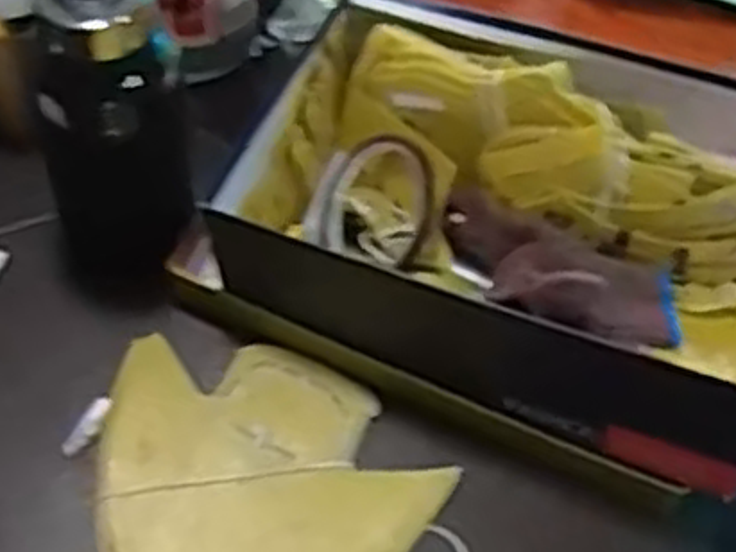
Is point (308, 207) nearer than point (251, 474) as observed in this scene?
No

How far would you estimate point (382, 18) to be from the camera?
29.42 inches

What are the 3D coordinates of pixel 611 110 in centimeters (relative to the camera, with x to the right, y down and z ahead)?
(14.6, -9.9, 71.1)

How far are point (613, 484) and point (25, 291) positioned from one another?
15.03 inches

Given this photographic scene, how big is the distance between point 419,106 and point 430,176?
4.8 centimetres

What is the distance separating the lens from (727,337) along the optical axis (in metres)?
0.661

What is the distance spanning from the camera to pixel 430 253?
0.716 meters

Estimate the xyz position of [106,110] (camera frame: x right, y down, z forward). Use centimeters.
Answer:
(-14.2, -9.0, 63.6)

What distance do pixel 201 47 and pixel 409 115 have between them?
17.5 centimetres

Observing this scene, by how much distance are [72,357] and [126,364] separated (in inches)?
1.37

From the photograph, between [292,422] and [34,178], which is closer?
[292,422]

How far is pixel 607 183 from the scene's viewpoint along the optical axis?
2.246 feet

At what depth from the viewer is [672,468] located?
65.9 cm

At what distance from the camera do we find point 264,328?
729 millimetres

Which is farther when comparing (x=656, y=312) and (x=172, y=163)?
(x=172, y=163)

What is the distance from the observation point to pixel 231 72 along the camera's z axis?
2.812ft

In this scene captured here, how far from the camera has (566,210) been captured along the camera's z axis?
704 millimetres

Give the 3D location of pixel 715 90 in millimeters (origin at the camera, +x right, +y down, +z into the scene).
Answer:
(207, -111, 709)

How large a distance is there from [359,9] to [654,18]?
282 millimetres

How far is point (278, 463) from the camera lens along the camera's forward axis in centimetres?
69.0

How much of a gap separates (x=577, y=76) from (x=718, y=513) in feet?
0.902
